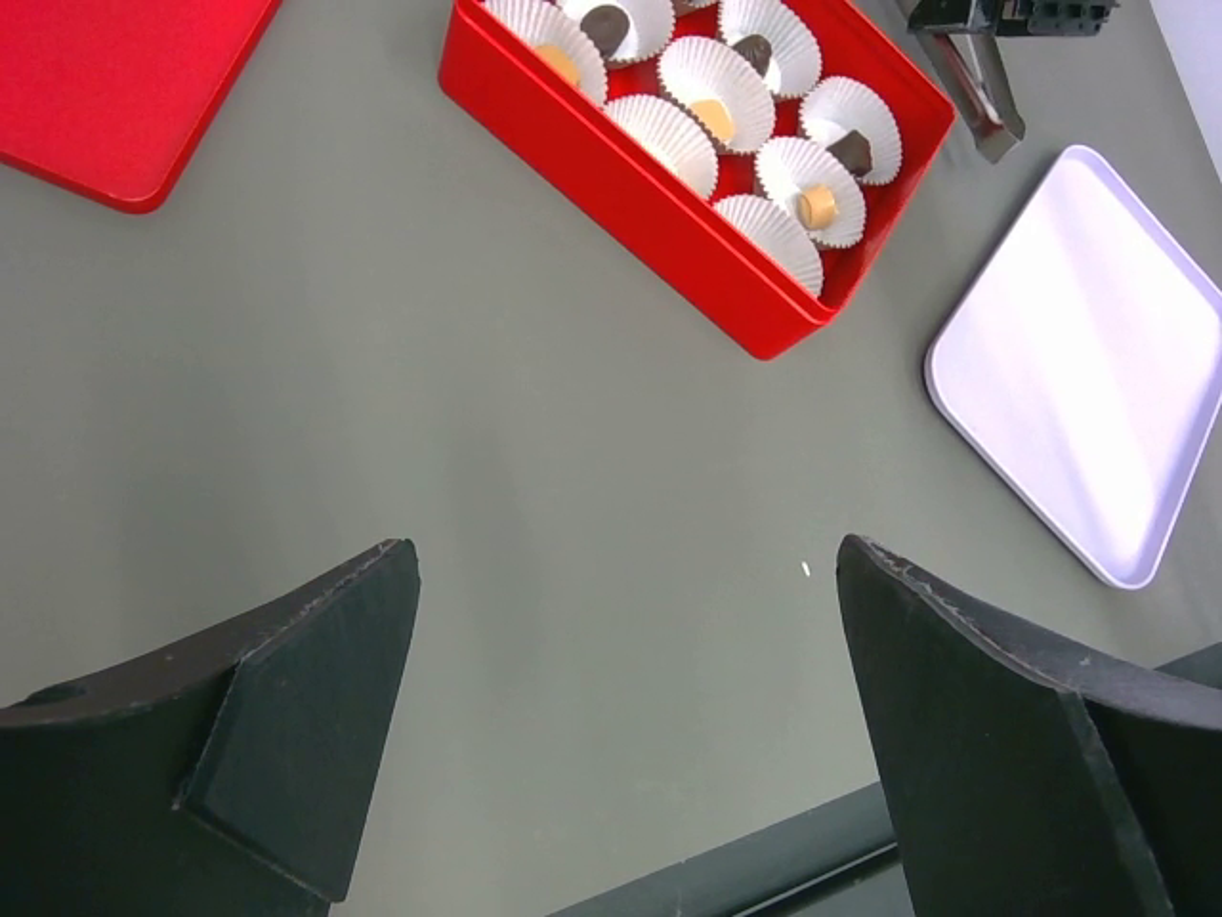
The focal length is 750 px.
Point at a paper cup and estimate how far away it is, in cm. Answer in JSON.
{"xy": [701, 75], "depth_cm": 44.6}
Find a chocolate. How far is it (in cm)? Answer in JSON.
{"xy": [854, 153], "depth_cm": 47.2}
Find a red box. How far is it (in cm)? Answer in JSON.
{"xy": [493, 75], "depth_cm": 36.9}
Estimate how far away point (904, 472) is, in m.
0.46
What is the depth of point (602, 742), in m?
0.35
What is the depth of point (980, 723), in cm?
8.8
